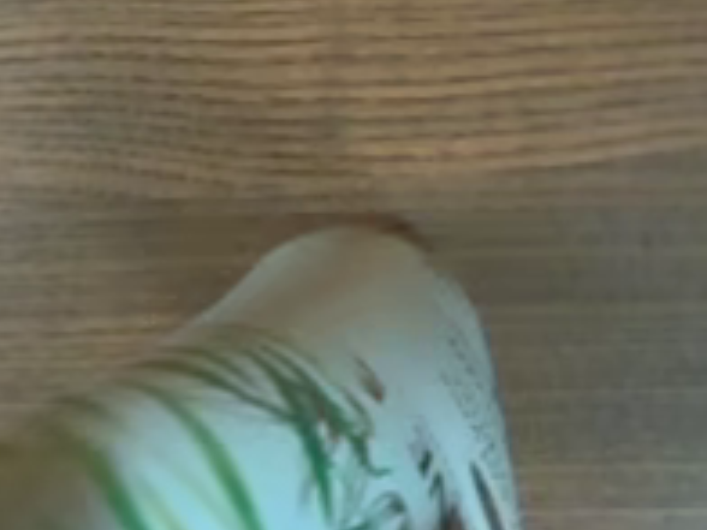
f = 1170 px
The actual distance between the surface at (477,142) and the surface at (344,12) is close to 3.9 cm.
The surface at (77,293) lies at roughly 24.6 cm from the camera.
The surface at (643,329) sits 25.0 cm from the camera.
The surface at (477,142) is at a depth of 24.3 cm.
